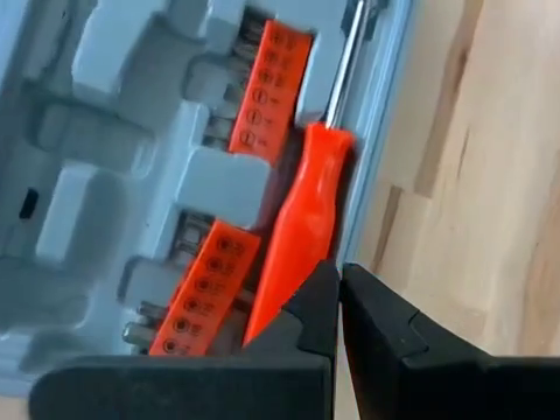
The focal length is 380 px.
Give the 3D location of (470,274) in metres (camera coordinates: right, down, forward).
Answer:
(0.086, 0.029, 0.165)

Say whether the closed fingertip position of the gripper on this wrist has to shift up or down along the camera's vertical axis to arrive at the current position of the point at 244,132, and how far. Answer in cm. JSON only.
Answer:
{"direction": "up", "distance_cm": 4.6}

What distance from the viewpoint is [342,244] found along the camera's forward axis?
4.99 inches

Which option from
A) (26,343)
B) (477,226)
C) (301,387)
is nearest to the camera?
(301,387)

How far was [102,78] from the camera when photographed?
0.118m

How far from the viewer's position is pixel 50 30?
0.116 meters

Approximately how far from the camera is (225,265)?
120 mm

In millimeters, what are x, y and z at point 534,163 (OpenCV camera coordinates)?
(123, -22, 174)

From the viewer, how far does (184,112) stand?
128mm

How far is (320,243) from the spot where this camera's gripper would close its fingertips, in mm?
16

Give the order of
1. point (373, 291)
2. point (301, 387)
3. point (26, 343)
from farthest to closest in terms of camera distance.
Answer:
point (26, 343) → point (373, 291) → point (301, 387)

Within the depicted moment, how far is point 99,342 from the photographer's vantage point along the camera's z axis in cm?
12.1

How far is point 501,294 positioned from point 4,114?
0.202m

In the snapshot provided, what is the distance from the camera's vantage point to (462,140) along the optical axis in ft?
0.542

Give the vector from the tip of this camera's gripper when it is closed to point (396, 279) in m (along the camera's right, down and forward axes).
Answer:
(0.033, 0.009, 0.049)

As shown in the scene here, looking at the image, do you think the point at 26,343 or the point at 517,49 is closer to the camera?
the point at 26,343

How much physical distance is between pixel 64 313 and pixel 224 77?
3.63 inches

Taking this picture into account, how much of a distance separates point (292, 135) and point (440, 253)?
3.38 inches

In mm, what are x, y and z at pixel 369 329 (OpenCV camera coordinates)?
(17, 23, 71)

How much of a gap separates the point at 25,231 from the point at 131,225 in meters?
0.030

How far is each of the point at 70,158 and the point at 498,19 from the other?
18.9cm

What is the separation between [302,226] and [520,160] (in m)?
0.122

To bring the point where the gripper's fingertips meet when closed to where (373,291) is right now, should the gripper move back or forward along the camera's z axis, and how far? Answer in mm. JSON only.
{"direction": "back", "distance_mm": 24}

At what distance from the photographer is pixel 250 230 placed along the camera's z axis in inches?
4.85

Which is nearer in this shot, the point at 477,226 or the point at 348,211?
the point at 348,211

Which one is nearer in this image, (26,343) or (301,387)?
(301,387)

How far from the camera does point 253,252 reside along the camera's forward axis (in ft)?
0.400
